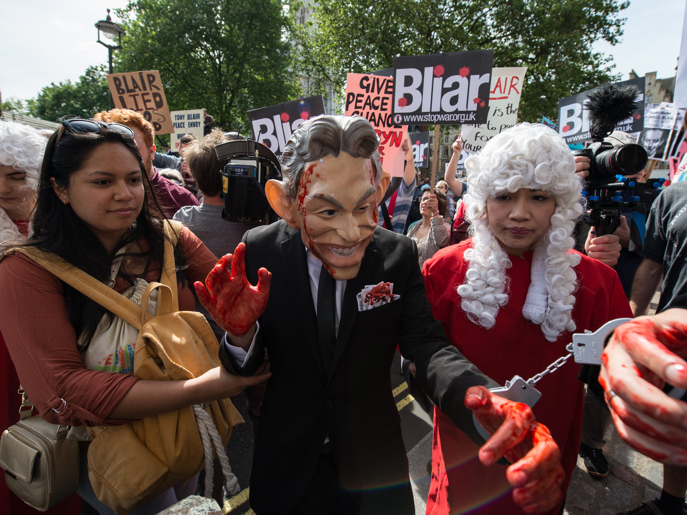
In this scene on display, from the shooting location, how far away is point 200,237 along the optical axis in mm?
2643

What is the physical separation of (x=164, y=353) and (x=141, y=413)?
0.22 m

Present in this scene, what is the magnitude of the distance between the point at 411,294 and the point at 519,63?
21.7 metres

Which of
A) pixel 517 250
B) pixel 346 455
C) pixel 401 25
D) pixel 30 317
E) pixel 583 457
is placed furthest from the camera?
pixel 401 25

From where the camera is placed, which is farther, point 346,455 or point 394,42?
point 394,42

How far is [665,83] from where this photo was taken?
2295 cm

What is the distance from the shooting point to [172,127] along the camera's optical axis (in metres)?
6.60

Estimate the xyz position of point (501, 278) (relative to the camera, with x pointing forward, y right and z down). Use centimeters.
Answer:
(173, 76, 10)

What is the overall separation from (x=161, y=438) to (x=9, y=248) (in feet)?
3.13

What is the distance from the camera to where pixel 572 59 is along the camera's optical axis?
17.9 metres

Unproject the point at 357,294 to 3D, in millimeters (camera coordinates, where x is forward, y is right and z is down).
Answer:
(1423, 56, 147)

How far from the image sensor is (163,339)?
4.48ft

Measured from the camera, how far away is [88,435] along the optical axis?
55.9 inches

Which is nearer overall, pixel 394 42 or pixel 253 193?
pixel 253 193

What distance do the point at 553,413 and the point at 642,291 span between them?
5.36 feet

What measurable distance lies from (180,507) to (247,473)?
82.5 inches

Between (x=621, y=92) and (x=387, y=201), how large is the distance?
2.80 meters

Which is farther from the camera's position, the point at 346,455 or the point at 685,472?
the point at 685,472

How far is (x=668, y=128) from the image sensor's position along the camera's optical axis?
6.79 meters

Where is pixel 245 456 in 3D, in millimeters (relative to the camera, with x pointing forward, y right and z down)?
(3143, -856, 1741)

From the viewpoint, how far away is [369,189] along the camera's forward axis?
4.14ft

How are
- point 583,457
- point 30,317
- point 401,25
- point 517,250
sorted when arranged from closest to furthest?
point 30,317 < point 517,250 < point 583,457 < point 401,25

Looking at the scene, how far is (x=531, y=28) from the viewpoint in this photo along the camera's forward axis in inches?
683
